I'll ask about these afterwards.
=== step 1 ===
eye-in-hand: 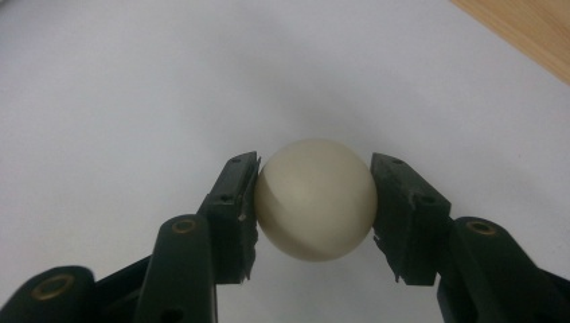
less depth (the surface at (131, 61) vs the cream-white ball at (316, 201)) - the cream-white ball at (316, 201)
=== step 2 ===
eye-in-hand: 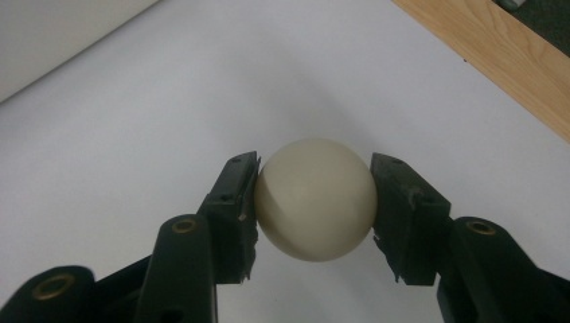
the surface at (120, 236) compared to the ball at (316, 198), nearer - the ball at (316, 198)
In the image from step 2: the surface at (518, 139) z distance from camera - 9.1 inches
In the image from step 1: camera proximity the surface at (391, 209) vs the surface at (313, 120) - the surface at (391, 209)
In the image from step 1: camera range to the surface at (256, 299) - 6.6 inches
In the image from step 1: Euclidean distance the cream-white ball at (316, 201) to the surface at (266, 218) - 0.7 inches
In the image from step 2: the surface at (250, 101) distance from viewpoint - 9.1 inches
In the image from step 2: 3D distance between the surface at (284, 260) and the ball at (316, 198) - 5.4 inches
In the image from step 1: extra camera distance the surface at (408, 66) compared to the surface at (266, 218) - 4.6 inches
